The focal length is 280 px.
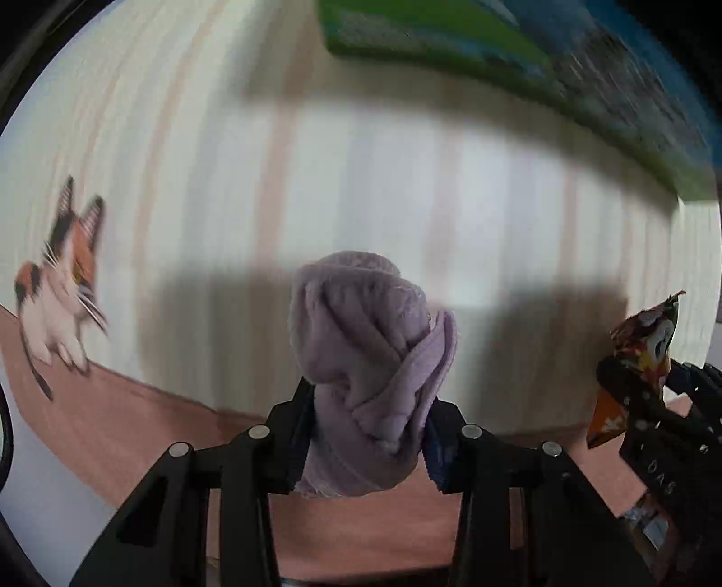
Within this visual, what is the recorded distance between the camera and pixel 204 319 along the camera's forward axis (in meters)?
0.130

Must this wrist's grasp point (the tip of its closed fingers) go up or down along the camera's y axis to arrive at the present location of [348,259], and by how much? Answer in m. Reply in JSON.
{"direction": "up", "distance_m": 0.048}

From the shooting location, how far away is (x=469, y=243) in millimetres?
126

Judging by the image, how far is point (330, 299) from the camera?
0.267ft

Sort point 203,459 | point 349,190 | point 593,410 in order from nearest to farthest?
1. point 203,459
2. point 349,190
3. point 593,410

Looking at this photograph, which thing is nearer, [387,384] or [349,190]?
[387,384]

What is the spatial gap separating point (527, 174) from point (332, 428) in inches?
5.92

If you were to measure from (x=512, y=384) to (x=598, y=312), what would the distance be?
7.9 centimetres

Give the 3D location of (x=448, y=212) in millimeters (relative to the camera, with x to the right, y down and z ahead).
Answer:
(39, -42, 123)

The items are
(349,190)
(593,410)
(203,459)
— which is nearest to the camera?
(203,459)

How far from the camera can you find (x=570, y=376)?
0.467 feet

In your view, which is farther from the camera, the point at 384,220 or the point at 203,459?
the point at 384,220

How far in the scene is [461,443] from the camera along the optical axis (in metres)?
0.067

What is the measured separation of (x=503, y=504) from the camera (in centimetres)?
4.3

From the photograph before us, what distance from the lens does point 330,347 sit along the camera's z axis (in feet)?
0.262

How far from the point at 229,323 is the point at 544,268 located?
0.559 feet

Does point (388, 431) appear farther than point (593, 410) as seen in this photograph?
No

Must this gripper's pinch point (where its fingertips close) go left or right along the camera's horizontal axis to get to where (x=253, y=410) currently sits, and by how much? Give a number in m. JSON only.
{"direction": "left", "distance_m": 0.064}

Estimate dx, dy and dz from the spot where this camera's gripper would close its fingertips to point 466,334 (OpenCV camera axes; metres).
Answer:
(0.051, -0.018, 0.004)

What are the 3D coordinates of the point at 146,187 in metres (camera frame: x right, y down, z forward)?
(-0.122, -0.064, 0.108)

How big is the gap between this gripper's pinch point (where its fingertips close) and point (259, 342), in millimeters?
56

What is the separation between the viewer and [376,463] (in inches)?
2.92

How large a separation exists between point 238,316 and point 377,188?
9.2cm

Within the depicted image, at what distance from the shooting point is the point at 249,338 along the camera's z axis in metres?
0.132

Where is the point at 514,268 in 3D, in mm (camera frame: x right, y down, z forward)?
(76, -17, 128)

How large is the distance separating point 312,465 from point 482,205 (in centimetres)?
13.5

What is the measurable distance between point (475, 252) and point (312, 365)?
93 mm
